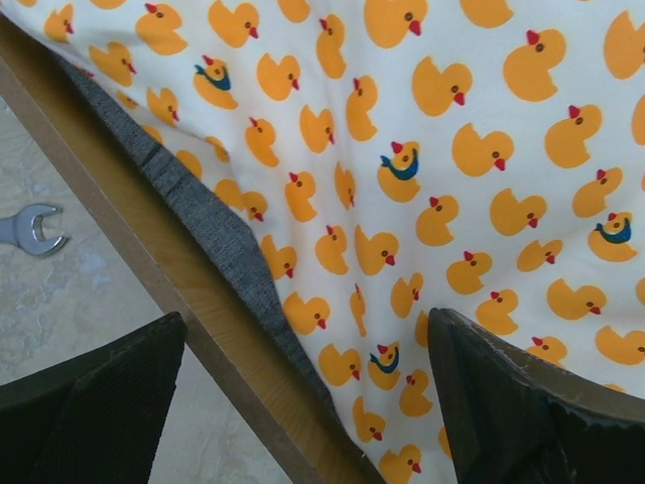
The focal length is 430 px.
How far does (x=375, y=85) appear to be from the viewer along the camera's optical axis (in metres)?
0.137

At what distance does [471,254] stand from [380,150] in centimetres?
4.9

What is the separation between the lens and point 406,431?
0.161m

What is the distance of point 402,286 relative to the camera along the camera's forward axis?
152 mm

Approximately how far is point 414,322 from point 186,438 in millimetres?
182

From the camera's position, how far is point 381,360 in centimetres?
15.6

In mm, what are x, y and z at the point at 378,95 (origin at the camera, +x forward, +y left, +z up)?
(137, -18, 47)

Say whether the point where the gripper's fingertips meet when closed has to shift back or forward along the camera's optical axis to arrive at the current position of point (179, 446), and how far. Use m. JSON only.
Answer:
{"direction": "forward", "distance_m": 0.115}

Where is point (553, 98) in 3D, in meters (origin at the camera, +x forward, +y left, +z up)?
(0.134, -0.073, 0.045)

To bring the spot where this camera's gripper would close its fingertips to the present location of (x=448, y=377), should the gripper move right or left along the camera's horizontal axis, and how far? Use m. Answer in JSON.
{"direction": "right", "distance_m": 0.040}

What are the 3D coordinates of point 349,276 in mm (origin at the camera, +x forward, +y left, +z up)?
(155, -10, -12)

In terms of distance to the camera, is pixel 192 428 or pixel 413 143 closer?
pixel 413 143

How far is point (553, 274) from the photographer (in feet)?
0.503

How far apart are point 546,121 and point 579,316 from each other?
0.072 meters

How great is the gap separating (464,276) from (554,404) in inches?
3.39

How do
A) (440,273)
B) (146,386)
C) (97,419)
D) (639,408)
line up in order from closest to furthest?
(639,408), (97,419), (146,386), (440,273)

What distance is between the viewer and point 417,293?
0.505 feet

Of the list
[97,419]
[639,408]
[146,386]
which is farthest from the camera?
[146,386]

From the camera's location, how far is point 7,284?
282 millimetres

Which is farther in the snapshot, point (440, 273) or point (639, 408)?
point (440, 273)

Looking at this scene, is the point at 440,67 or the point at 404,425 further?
the point at 404,425

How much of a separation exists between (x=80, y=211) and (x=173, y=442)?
6.13 inches

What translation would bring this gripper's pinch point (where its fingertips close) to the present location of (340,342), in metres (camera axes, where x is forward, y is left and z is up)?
(0.010, -0.010, -0.011)

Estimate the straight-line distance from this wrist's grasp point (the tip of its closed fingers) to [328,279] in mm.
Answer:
15

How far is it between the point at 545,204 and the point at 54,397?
14.5cm

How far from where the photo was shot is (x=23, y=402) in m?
0.072

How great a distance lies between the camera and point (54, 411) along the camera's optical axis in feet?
0.242
